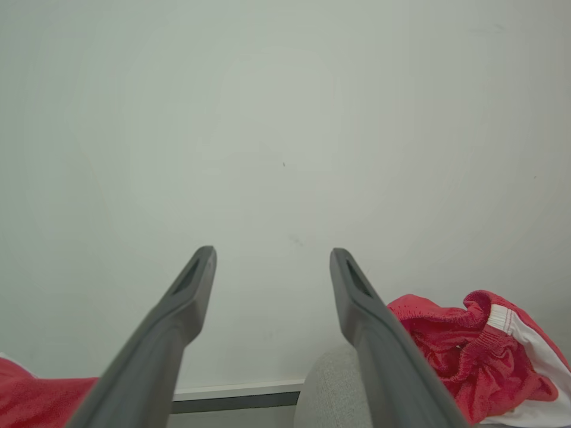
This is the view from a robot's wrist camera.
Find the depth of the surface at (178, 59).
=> 54.6 cm.
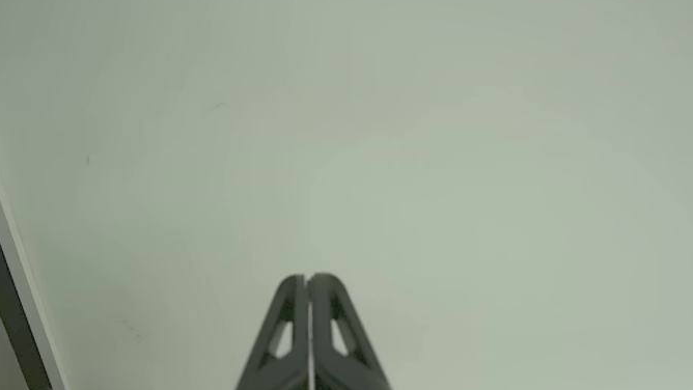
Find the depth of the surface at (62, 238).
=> 68.9 cm.
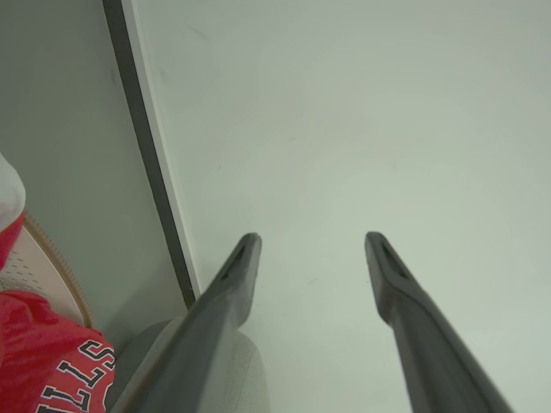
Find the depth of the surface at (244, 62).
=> 58.5 cm.
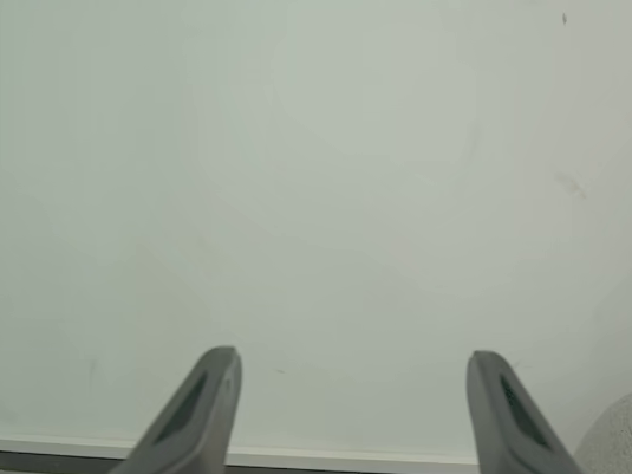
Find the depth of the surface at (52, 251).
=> 78.2 cm.
